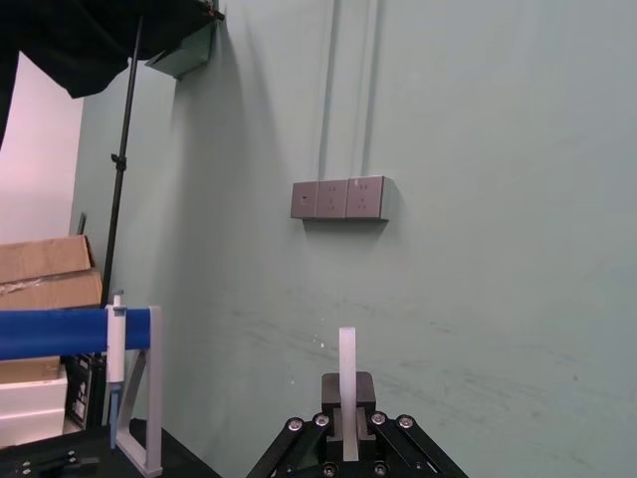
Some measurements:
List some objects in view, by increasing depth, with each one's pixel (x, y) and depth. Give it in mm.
blue roll: [23, 334]; 555 mm
white plastic frame: [147, 461]; 651 mm
pink wall socket: [367, 198]; 800 mm
pink wall socket: [331, 201]; 866 mm
pink wall socket: [304, 199]; 927 mm
black cloth: [82, 45]; 1097 mm
white box: [19, 429]; 1430 mm
white box: [44, 395]; 1481 mm
cardboard box: [41, 368]; 1510 mm
cardboard box: [25, 261]; 1556 mm
cardboard box: [84, 289]; 1659 mm

